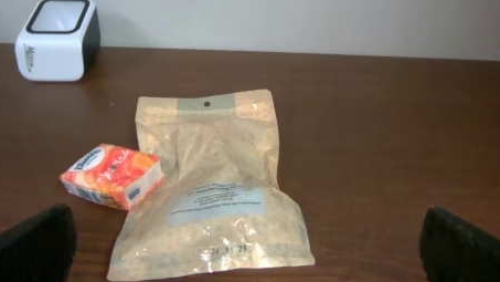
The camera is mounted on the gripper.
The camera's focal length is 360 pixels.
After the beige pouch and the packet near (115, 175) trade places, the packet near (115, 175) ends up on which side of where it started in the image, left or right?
right

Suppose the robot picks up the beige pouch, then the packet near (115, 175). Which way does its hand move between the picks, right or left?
left

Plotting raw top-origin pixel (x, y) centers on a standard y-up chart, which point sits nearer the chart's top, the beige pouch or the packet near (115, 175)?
the beige pouch

